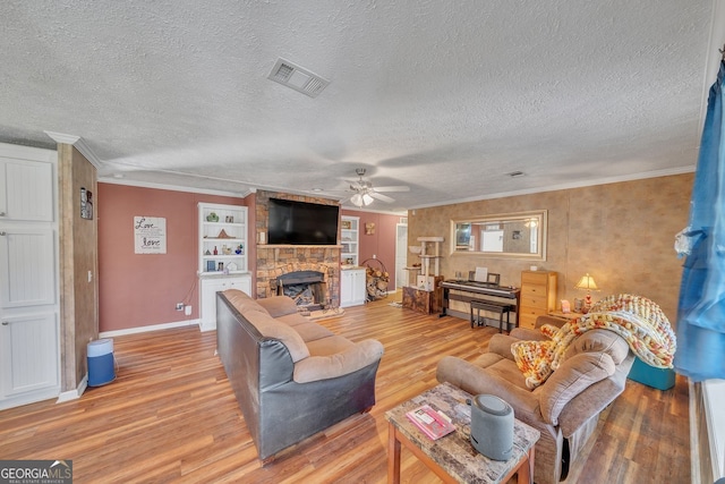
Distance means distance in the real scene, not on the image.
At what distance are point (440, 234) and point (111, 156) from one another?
5.62 metres

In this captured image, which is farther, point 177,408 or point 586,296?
point 586,296

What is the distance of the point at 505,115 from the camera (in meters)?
1.92

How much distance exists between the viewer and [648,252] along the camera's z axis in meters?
3.29

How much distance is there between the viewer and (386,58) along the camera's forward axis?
1324mm

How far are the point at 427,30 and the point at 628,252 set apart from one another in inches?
165

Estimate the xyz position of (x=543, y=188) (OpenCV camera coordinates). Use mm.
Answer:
(3029, -893, 4246)

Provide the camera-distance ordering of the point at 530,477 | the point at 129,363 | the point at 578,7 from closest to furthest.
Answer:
the point at 578,7 → the point at 530,477 → the point at 129,363

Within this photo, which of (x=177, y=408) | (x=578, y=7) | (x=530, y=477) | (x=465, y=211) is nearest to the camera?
(x=578, y=7)

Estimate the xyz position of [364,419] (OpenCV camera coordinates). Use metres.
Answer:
(0.01, 1.53, 2.18)

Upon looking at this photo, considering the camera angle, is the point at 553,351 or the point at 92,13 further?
the point at 553,351

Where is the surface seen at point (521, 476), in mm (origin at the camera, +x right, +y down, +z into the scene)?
(801, 1181, 1275)

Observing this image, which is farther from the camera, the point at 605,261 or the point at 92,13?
the point at 605,261

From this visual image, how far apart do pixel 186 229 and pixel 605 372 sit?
5575 millimetres

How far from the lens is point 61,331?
2404 mm

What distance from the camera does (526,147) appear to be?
101 inches

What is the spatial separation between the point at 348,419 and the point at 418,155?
106 inches

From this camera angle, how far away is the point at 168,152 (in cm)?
281

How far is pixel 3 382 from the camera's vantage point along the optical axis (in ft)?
7.36

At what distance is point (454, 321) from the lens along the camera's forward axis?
500 centimetres

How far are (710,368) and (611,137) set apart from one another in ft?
6.89

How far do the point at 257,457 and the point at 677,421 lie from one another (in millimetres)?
3448

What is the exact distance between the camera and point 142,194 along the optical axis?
13.6 feet
